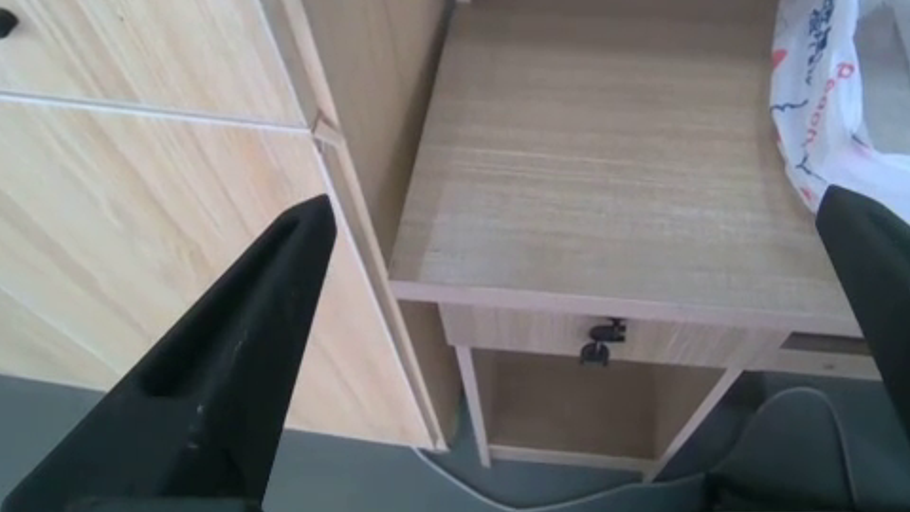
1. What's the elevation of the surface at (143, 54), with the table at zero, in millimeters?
Its height is 159mm.
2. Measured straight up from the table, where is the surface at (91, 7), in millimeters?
Its height is 190mm.
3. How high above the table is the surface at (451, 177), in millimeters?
Its height is 0mm.
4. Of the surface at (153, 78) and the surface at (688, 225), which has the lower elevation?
It's the surface at (688, 225).
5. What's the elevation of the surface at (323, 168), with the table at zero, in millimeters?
Its height is 73mm.
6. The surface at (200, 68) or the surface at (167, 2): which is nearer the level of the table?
The surface at (200, 68) is lower.
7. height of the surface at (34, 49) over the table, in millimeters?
It's 154mm up.
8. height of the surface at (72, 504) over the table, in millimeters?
It's 336mm up.
